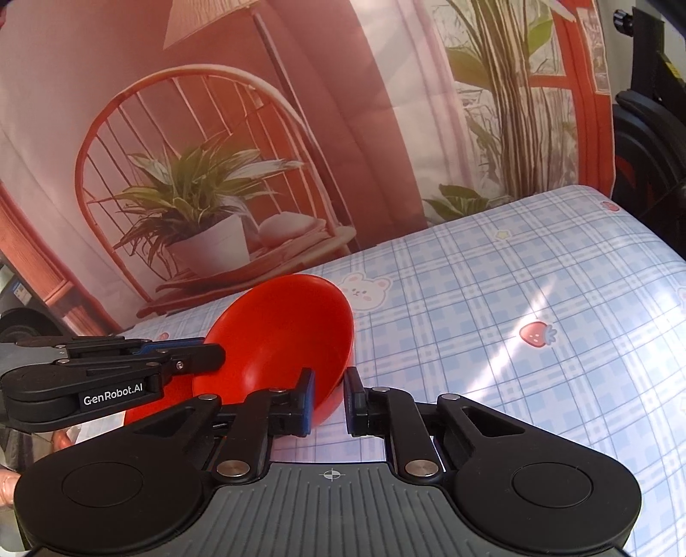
1. Quick one: depth of the spot at (99,320) in cm? Digits only.
58.7
2. Could you tell me how far apart the bowl seen at (283,339) and the spot at (467,103) really are in cm? Digits only.
38.2
3. How much is the distance from the spot at (296,295) to the spot at (152,281) in cm? Digits only.
45.9
